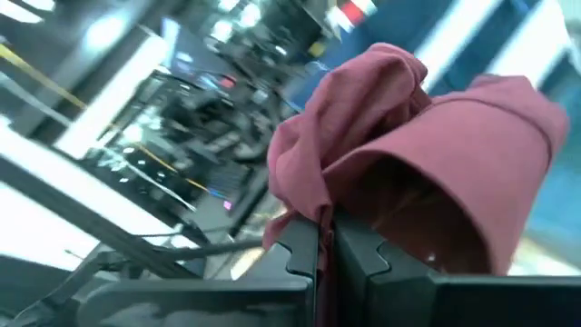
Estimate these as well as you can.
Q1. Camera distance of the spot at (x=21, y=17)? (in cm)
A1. 300.6cm

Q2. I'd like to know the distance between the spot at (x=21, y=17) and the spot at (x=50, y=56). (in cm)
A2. 41.8cm

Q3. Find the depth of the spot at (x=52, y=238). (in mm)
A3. 2713mm

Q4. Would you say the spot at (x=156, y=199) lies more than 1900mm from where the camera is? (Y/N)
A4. Y

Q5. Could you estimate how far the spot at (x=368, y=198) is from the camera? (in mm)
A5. 119mm

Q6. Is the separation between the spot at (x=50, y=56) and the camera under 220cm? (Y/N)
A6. N

